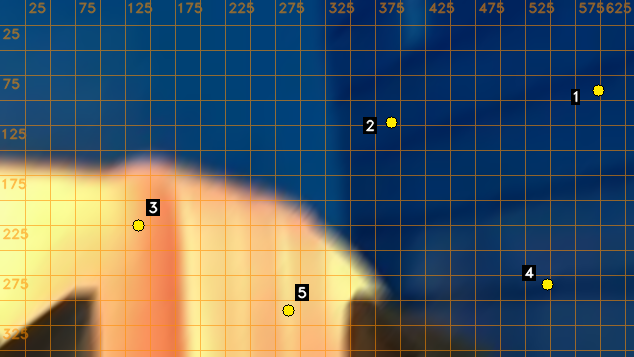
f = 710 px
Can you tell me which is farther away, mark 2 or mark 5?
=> mark 2
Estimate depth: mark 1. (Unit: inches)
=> 9.1
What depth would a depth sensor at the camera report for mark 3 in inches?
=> 9.1
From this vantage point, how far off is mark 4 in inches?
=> 9.6
